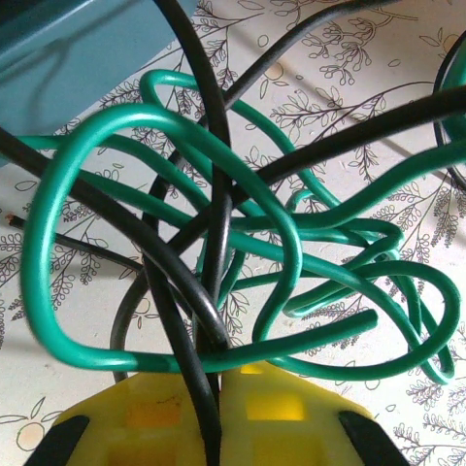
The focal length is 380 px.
(1) Give the up/down error between the gripper's forward axis and the teal bin at (20, 36), measured in the wrist camera view.
A: up: 3 inches
B: down: 3 inches
Solution: A: up: 3 inches
(2) Say the depth of the teal bin at (20, 36).
A: 4 inches
B: 3 inches
Solution: B: 3 inches
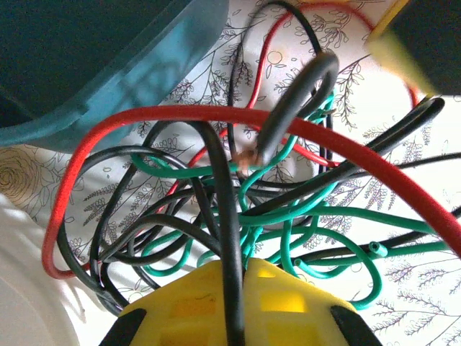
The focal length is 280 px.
(3) Give the up/down error between the gripper's forward axis and the teal bin at (82, 61), measured in the wrist camera view.
A: up: 2 inches
B: down: 2 inches
Solution: A: up: 2 inches
(4) Say the depth of the teal bin at (82, 61).
A: 7 inches
B: 13 inches
Solution: A: 7 inches
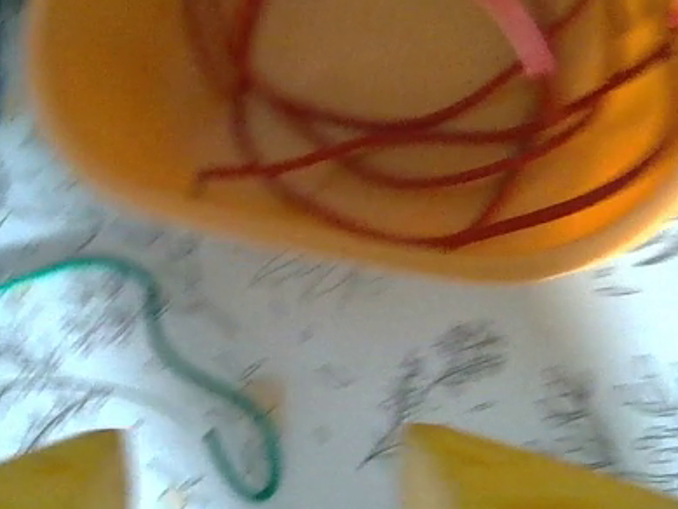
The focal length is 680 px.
(5) Give the up/down error between the gripper's forward axis and the orange plastic tub at (365, 35), measured in the wrist camera view.
A: up: 1 inch
B: down: 1 inch
Solution: A: up: 1 inch
(6) Say the depth of the orange plastic tub at (365, 35).
A: 9 inches
B: 5 inches
Solution: A: 9 inches
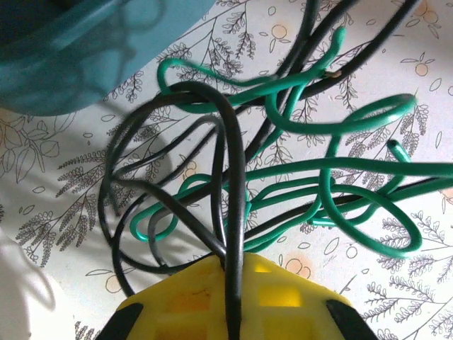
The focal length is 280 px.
(7) Say the depth of the teal bin at (61, 67).
A: 4 inches
B: 2 inches
C: 11 inches
D: 6 inches
Solution: A: 4 inches
